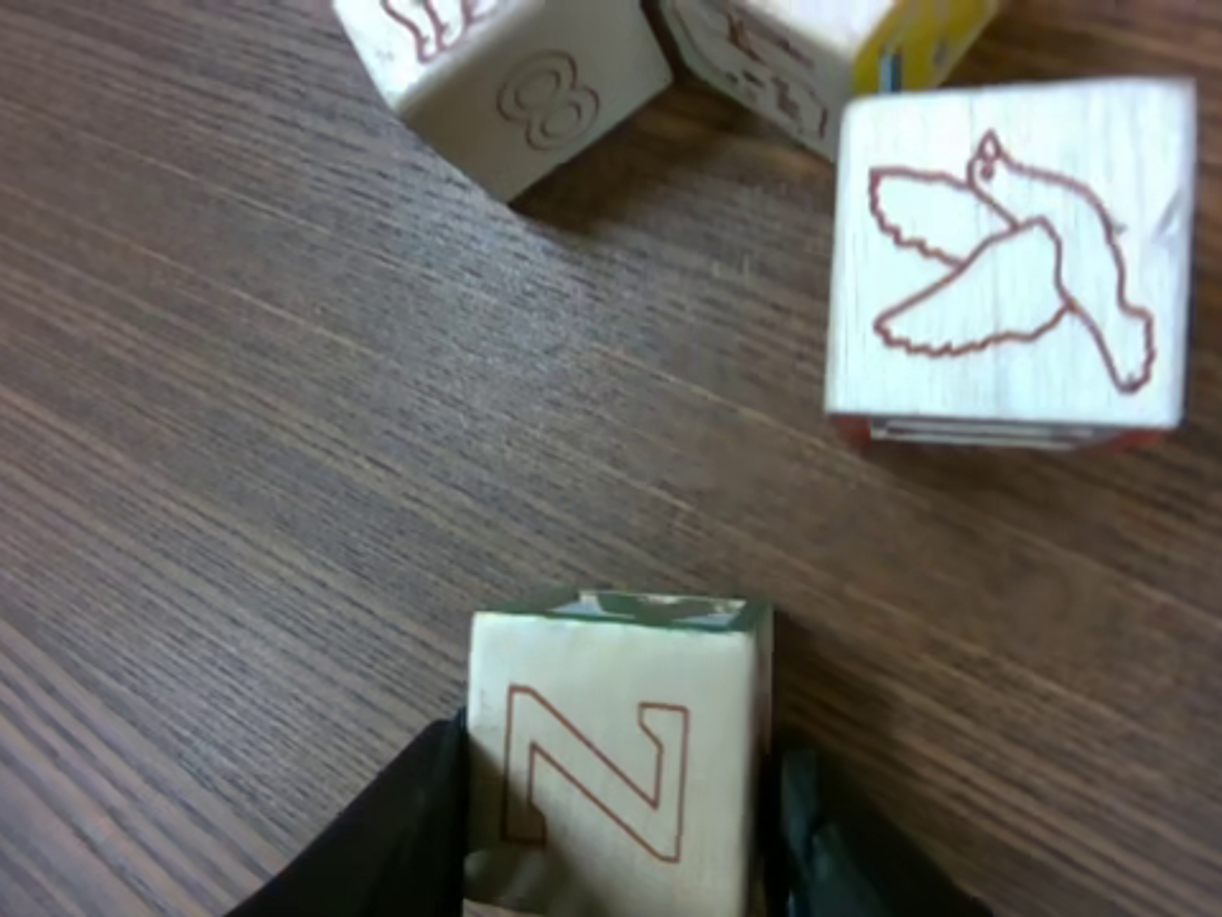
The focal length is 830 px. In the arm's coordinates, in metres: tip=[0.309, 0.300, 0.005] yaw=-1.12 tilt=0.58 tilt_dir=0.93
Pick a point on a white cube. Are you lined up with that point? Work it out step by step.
White cube: at (617, 678)
Where the gripper would land: (616, 760)
Error right in the image: about 0.004 m
Error up in the image: about 0.010 m
Image right, in the arm's axes = (cos(yaw), sin(yaw)) = (cos(-1.12), sin(-1.12)) = (0.436, -0.900)
Image up, in the arm's axes = (-sin(yaw), cos(yaw)) = (0.900, 0.436)
Move = error right * image right + error up * image up = 0.004 * (0.436, -0.900) + 0.010 * (0.900, 0.436) = (0.011, 0.001) m
New position = tip + move = (0.309, 0.300) + (0.011, 0.001) = (0.320, 0.301) m
Distance to move = sqrt(0.011^2 + 0.001^2) = 0.011 m
Lined up (within 0.02 m)? 0.011 < 0.02, so yes
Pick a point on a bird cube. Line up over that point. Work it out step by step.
Bird cube: at (1014, 194)
Where the gripper would land: (616, 760)
Error right in the image: about 0.041 m
Error up in the image: about 0.056 m
Image right, in the arm's axes = (cos(yaw), sin(yaw)) = (cos(-1.12), sin(-1.12)) = (0.436, -0.900)
Image up, in the arm's axes = (-sin(yaw), cos(yaw)) = (0.900, 0.436)
Move = error right * image right + error up * image up = 0.041 * (0.436, -0.900) + 0.056 * (0.900, 0.436) = (0.068, -0.012) m
New position = tip + move = (0.309, 0.300) + (0.068, -0.012) = (0.377, 0.288) m
Distance to move = sqrt(0.068^2 + (-0.012)^2) = 0.069 m
Lined up before moving (within 0.02 m)? 0.069 >= 0.02, so no
